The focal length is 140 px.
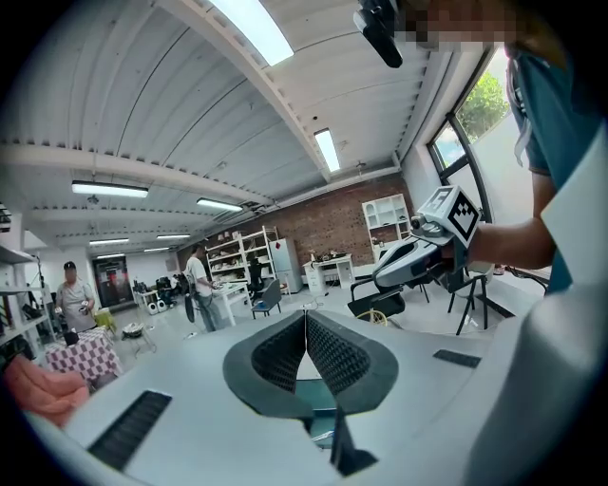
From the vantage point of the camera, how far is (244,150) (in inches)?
127.37

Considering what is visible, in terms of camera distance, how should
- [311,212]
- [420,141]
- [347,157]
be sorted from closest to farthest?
[420,141] < [347,157] < [311,212]

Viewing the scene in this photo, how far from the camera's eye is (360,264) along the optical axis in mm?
6345

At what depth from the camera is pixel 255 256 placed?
23.866 ft

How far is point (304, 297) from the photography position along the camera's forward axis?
18.466ft

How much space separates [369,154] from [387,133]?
4.042 ft

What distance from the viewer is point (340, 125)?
3140 millimetres

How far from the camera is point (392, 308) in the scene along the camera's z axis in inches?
81.30

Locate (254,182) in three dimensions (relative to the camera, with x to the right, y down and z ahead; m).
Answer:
(-2.010, -2.277, 5.074)

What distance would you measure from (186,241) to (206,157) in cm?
781.8

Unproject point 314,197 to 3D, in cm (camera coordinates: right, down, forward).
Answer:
(40.1, -215.0, 677.1)

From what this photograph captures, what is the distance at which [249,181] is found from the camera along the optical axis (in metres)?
4.920

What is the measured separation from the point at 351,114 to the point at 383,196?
4.043m

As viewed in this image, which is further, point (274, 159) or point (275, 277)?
point (275, 277)

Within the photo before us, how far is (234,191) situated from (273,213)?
275.3cm

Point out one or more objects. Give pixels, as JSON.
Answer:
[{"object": "green box", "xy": [318, 394]}]

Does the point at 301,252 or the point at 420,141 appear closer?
the point at 420,141

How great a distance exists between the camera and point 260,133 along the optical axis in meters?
2.824
